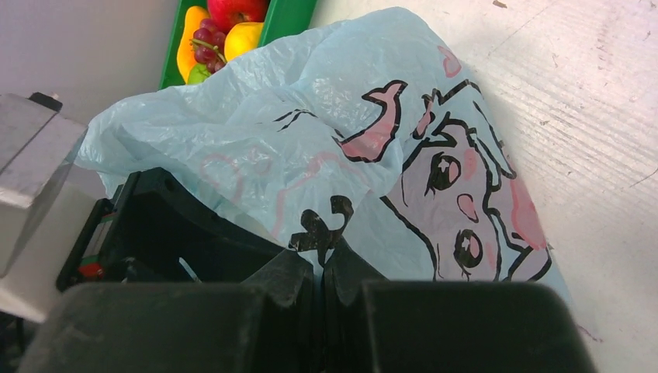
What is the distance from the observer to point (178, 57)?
1.593 ft

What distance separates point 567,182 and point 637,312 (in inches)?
3.36

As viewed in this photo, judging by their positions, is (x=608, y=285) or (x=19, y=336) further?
(x=608, y=285)

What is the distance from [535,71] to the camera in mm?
239

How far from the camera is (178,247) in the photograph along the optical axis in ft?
0.589

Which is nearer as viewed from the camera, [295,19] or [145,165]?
[145,165]

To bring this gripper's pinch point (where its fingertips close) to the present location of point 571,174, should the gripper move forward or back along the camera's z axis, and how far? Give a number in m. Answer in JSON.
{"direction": "forward", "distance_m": 0.073}

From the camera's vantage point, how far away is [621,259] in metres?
0.204

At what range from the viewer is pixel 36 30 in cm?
45.1

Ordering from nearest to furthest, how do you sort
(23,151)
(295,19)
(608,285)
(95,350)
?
(95,350), (23,151), (608,285), (295,19)

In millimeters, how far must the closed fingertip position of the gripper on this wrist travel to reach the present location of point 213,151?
59

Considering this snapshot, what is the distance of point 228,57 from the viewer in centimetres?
38.5

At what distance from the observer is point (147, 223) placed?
6.34 inches

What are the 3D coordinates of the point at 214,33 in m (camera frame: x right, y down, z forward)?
(-0.139, -0.190, 0.416)

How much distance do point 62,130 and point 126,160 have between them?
65 millimetres

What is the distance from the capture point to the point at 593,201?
21.5cm

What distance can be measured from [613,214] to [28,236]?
11.63 inches

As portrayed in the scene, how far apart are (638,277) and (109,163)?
304 millimetres

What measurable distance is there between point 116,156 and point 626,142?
0.961 feet

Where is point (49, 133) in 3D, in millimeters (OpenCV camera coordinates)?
(-85, -16, 102)

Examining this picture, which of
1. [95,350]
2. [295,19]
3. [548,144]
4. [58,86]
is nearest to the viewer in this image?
[95,350]

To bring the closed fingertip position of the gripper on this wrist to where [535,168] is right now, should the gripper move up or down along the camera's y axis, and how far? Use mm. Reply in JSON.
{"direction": "up", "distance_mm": 31}

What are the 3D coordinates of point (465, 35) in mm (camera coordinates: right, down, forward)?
(114, -124, 274)

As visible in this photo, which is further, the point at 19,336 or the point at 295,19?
the point at 295,19

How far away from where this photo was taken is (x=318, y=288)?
85 mm

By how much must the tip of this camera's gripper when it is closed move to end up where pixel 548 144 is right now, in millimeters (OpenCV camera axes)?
(158, -47, 83)

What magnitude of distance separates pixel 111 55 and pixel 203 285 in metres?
0.621
